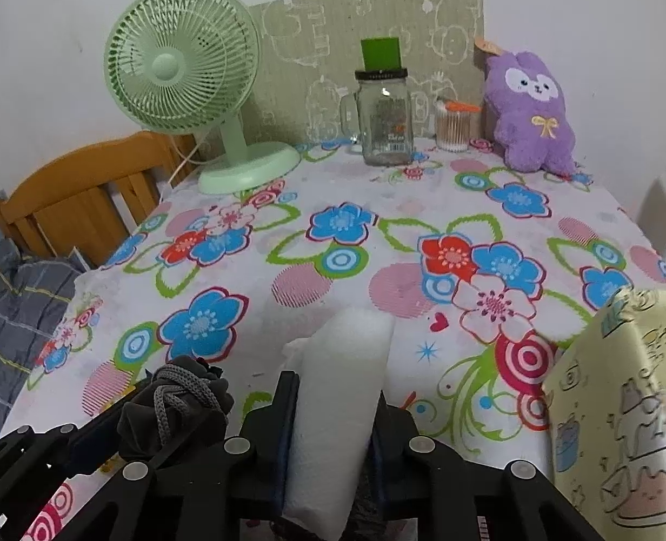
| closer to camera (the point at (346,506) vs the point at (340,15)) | The point at (346,506). |
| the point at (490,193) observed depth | 374 mm. |
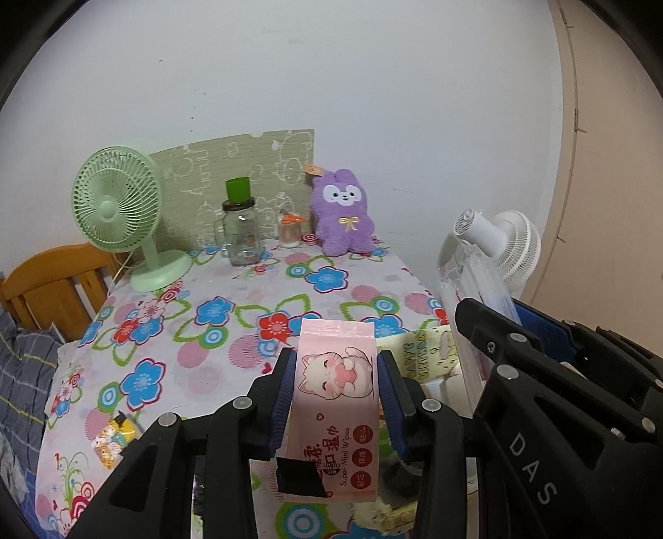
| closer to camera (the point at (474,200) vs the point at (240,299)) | The point at (240,299). |
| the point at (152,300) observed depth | 433 mm. |
